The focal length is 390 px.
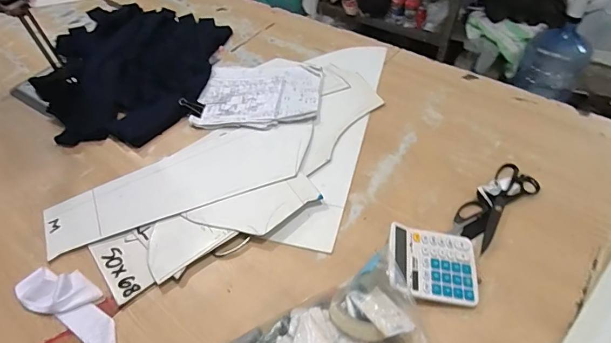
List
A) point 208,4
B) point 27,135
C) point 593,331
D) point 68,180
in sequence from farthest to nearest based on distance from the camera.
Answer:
point 208,4 > point 27,135 > point 68,180 > point 593,331

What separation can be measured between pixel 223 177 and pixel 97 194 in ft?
0.856

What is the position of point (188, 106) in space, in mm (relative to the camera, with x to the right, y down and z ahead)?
(-279, -155, 938)

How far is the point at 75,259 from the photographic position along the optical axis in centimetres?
70.4

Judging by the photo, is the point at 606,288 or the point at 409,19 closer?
the point at 606,288

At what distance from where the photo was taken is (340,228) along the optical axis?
71.2cm

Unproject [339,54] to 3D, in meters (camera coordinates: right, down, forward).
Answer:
(0.091, -0.316, 1.059)

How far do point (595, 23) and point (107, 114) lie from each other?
2.305m

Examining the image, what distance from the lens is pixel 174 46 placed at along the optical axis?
1.087m

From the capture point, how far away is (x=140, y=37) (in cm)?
111.0

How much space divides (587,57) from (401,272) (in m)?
1.735

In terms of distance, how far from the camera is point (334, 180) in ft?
2.554

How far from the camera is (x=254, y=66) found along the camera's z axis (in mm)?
1049

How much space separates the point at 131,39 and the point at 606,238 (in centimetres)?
118.9

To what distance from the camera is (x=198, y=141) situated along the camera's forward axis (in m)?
0.874

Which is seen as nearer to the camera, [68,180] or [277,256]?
[277,256]

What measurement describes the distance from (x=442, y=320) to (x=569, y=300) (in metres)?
0.199

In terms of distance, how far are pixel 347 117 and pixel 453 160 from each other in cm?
24.5

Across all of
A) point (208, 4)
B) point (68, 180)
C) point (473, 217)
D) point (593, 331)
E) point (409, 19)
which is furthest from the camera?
point (409, 19)

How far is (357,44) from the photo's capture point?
1.084 meters

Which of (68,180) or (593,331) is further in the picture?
(68,180)

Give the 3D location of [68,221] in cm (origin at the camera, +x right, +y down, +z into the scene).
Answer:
(-46.0, 9.7, 76.2)

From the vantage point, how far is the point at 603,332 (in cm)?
56.4
